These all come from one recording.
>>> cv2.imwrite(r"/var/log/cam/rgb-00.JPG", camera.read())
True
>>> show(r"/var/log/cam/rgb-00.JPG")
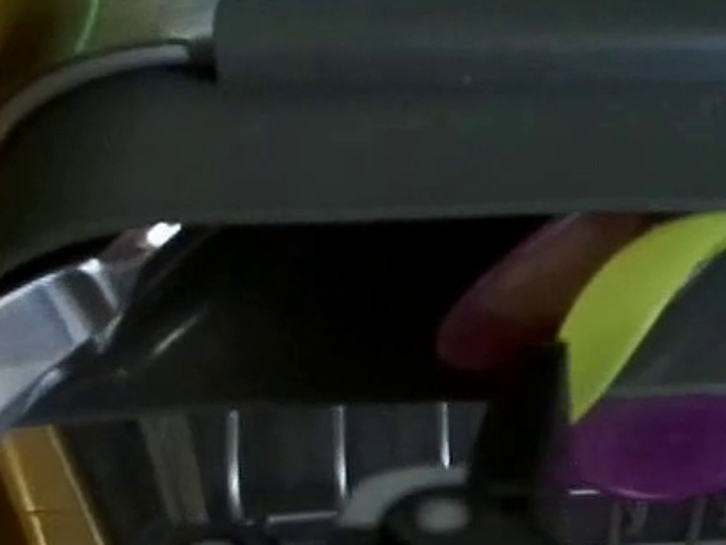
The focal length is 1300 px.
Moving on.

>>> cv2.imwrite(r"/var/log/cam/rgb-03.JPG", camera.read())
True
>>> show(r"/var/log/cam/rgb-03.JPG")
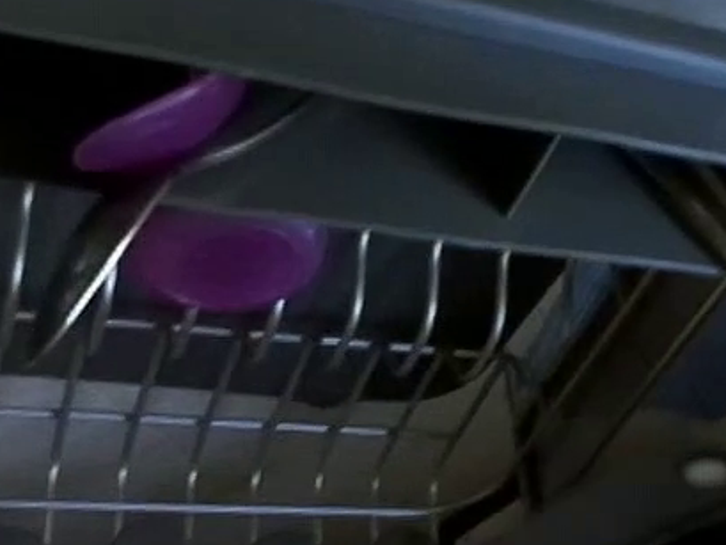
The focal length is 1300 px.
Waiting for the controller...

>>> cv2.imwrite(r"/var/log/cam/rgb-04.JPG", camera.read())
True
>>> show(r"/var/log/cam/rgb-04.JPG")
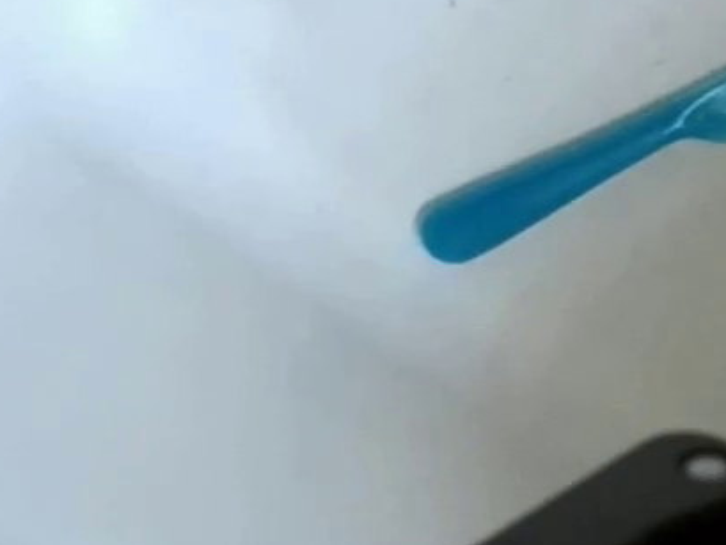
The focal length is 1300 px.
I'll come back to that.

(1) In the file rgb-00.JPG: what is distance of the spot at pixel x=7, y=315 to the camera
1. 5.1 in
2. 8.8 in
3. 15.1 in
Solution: 2.
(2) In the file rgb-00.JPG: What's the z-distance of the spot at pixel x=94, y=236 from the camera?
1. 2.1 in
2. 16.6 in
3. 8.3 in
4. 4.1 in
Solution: 3.
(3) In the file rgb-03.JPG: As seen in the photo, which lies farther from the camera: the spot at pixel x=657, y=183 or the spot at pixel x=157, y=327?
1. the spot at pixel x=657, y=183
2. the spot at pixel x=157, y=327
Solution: 2.
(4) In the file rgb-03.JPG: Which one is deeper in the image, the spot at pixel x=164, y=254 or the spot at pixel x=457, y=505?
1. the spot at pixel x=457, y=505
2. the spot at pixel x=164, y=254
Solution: 1.
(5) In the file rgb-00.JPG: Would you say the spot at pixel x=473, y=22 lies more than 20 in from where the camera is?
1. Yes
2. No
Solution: 2.
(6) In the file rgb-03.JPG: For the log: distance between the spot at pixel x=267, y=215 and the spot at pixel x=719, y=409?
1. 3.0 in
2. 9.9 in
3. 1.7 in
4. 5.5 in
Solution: 2.
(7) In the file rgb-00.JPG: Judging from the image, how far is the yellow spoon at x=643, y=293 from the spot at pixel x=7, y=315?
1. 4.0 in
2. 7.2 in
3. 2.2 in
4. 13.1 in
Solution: 1.
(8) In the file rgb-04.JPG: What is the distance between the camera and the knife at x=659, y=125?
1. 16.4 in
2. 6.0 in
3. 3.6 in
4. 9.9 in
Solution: 1.
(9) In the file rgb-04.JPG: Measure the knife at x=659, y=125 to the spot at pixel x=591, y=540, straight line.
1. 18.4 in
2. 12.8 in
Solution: 2.
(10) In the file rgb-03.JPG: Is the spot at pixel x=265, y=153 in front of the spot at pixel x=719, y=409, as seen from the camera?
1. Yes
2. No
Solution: 1.
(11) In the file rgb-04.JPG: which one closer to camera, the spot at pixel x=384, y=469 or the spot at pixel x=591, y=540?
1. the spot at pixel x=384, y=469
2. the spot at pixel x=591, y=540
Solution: 2.
